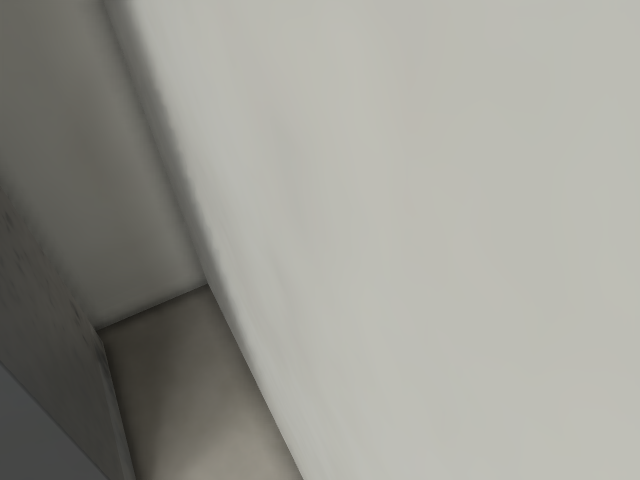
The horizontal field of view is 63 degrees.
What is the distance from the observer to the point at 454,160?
0.346 ft

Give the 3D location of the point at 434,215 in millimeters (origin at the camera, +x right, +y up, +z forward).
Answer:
(27, 6, 122)

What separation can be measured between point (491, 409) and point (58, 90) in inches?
33.98

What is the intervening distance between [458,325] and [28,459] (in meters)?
0.676

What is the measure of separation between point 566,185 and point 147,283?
1.121m

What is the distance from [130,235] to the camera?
1.029 metres

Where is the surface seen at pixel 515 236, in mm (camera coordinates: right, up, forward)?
(37, 1, 97)

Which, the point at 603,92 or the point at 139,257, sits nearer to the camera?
the point at 603,92

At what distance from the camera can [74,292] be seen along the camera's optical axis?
1046mm

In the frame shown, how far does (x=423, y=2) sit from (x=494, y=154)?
0.101ft

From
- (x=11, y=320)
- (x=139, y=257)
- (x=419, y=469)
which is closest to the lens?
(x=419, y=469)

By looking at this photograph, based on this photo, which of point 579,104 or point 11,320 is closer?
point 579,104

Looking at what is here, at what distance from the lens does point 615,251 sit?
0.077m

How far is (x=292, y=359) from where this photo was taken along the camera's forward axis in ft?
1.405

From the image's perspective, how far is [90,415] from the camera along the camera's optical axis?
0.770 m

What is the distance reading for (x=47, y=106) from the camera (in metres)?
0.819

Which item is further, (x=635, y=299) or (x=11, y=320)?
(x=11, y=320)

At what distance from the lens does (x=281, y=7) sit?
0.157m

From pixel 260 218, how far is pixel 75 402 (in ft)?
1.843

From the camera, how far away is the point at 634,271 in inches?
2.95

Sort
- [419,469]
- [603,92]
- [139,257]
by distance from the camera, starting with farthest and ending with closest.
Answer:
[139,257], [419,469], [603,92]

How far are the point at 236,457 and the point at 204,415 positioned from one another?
0.351 ft

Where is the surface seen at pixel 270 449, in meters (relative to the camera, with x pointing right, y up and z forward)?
(-0.086, -0.363, 0.898)
